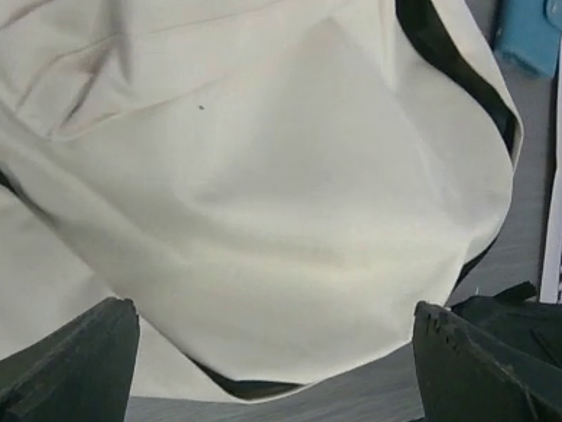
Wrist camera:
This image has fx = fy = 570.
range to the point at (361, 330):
255 mm.
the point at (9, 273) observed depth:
213 mm.
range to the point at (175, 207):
221 mm.
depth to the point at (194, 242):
236 mm.
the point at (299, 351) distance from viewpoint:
238 mm.
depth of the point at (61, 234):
228 mm.
